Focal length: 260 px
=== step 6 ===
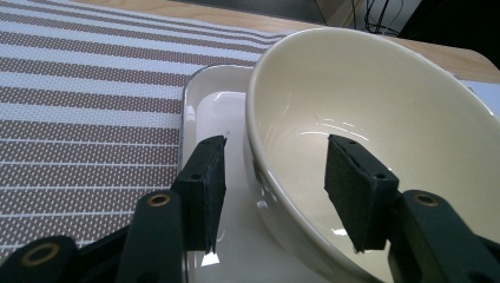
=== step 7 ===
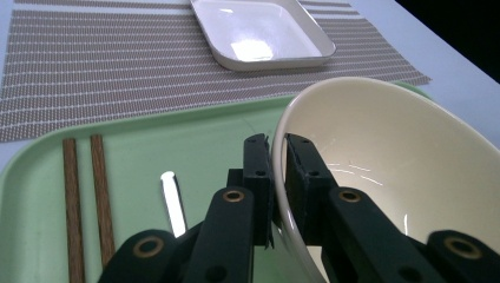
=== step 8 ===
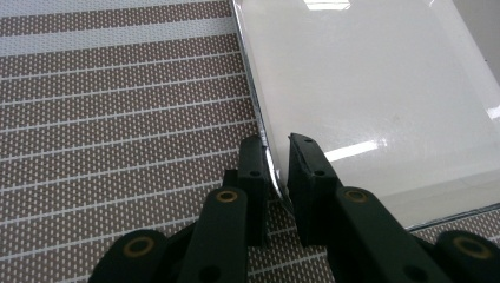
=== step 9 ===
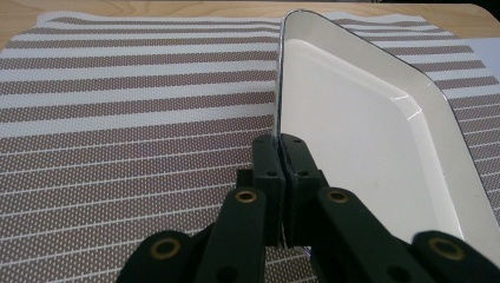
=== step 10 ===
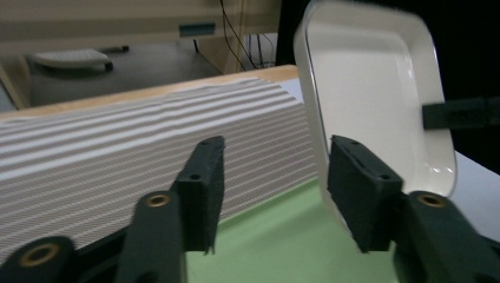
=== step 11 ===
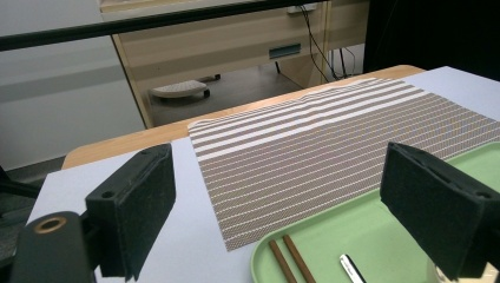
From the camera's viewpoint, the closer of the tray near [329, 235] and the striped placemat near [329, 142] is the tray.
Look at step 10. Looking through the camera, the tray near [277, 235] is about 9.9 inches away.
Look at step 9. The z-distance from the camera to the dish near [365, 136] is 7.2 inches.
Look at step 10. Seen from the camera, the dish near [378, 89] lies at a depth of 8.4 inches.
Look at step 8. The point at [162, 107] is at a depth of 4.6 inches.
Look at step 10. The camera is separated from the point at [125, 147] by 12.6 inches.
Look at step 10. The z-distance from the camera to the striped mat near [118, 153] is 12.2 inches.
